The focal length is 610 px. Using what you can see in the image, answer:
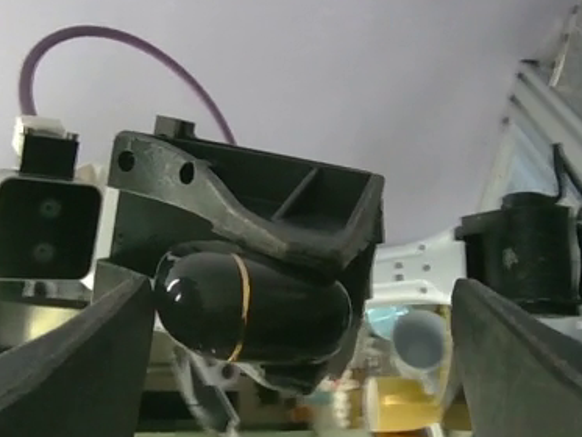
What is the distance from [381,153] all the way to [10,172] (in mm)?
568

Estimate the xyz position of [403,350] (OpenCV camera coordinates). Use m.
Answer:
(0.156, 0.182, 0.841)

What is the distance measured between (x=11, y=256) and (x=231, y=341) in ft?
0.488

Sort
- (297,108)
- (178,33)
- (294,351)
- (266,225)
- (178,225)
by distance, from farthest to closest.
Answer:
(297,108)
(178,33)
(178,225)
(266,225)
(294,351)

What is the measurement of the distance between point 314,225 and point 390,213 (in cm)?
65.3

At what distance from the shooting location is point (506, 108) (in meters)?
0.733

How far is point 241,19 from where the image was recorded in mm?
652

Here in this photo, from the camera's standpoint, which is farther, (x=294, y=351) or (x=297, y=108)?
(x=297, y=108)

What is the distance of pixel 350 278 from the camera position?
0.215 metres

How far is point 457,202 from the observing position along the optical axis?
81.6 cm

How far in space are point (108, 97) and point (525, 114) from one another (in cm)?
47.7

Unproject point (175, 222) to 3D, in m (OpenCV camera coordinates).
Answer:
(-0.044, 0.001, 0.233)

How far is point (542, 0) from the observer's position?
655 mm

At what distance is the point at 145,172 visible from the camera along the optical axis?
22.0 cm

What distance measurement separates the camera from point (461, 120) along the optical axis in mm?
741

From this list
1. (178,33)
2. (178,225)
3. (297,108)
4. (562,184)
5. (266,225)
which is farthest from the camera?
(297,108)

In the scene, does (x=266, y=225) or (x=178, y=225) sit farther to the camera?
(x=178, y=225)

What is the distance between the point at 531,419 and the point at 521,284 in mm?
340

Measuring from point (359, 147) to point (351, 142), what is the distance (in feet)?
0.040

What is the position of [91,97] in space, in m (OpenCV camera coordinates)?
(-0.227, -0.138, 0.698)

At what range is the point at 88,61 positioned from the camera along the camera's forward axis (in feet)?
2.202

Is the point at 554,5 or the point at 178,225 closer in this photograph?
the point at 178,225

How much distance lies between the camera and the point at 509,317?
11.4 centimetres
